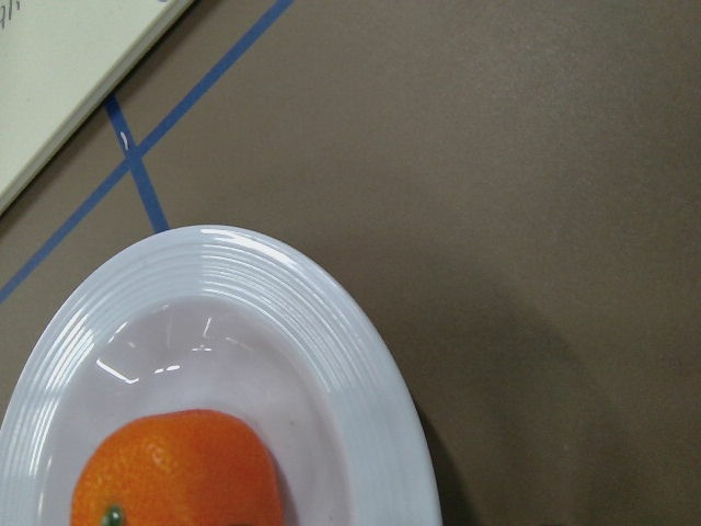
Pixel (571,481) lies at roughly 15.8 cm from the camera.
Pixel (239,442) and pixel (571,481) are 11.4 cm apart.
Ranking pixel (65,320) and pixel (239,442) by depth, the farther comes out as pixel (65,320).
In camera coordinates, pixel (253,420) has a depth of 20.5 cm.
